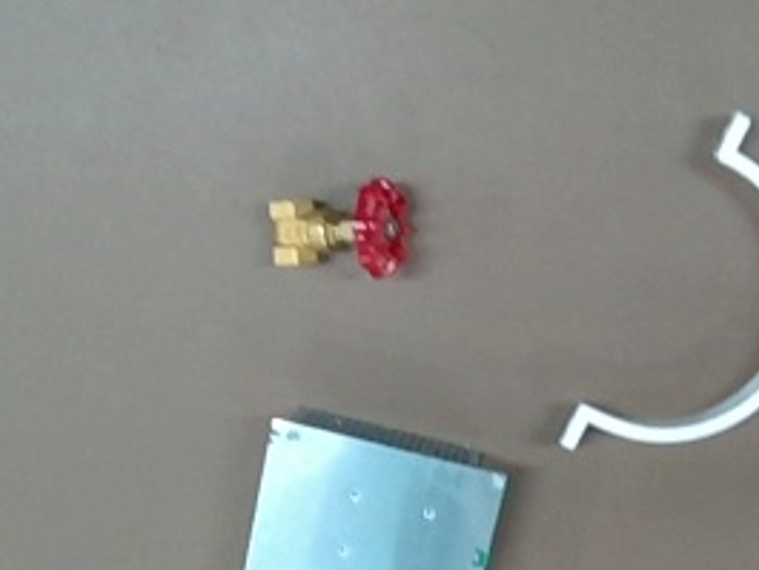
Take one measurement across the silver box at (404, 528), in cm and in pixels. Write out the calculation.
Physical size ~ 13.0 cm
Edge pixels: (260, 493), (491, 549)
Apparent size = sqrt((491 - 260)**2 + (549 - 493)**2) = 238 px
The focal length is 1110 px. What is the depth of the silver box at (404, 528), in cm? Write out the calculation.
Distance from the camera = focal length * physical size / apparent size = 1110 * 13.0 / 238 = 60.6 cm
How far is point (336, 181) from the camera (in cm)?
60.8
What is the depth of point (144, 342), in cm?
63.4
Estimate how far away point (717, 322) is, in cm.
61.2
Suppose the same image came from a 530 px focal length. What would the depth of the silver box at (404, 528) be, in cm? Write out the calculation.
Distance from the camera = focal length * physical size / apparent size = 530 * 13.0 / 238 = 28.9 cm
